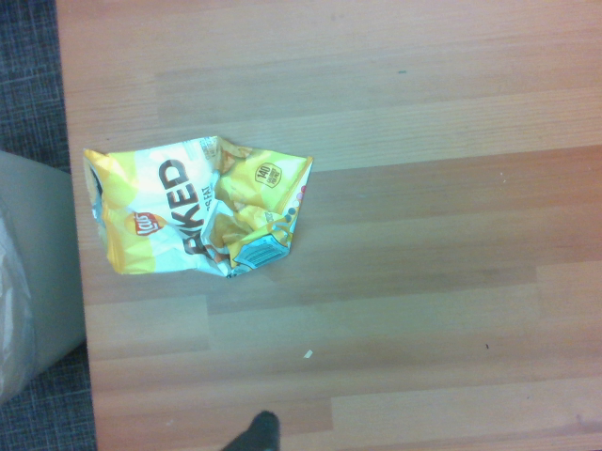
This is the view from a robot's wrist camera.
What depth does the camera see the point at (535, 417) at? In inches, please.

~17.0 in

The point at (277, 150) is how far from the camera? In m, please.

~0.433 m

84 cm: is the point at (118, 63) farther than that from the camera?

no

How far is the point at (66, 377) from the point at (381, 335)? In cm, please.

~67.7 cm

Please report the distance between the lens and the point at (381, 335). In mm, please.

~434 mm

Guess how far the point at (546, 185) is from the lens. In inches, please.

~17.0 in

